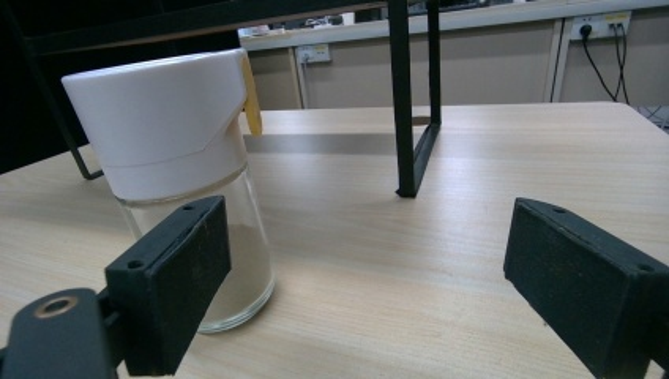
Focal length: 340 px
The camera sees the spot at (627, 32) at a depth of 123.0 cm.
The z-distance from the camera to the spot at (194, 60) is 15.8 cm.
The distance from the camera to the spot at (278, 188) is 42.1 cm.
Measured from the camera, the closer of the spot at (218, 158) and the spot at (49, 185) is the spot at (218, 158).
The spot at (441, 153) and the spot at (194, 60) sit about 36.9 cm from each other.
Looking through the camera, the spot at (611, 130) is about 46.7 cm away.
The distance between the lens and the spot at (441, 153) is 46.3 cm.
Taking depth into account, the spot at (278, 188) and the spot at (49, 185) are 40.7 cm apart.
